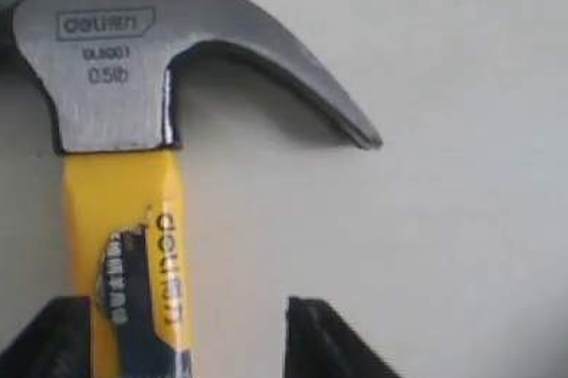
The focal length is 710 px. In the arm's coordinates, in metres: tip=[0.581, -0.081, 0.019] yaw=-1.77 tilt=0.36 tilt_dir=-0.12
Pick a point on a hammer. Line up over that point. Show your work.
Hammer: at (104, 38)
Where the gripper would land: (196, 319)
Gap right in the image ≈ -0.020 m
Gap up in the image ≈ 0.056 m
Image right, in the arm's axes = (cos(yaw), sin(yaw)) = (cos(-1.77), sin(-1.77)) = (-0.198, -0.980)
Image up, in the arm's axes = (-sin(yaw), cos(yaw)) = (0.980, -0.198)
Move = gap right × image right + gap up × image up = -0.020 × (-0.198, -0.980) + 0.056 × (0.980, -0.198) = (0.059, 0.009) m
Goal = tip + move = (0.581, -0.081) + (0.059, 0.009) = (0.640, -0.072) m
Length of the move = √(0.059² + 0.009²) = 0.060 m
Lined up before the move (within 0.02 m)? 0.060 ≥ 0.02, so no
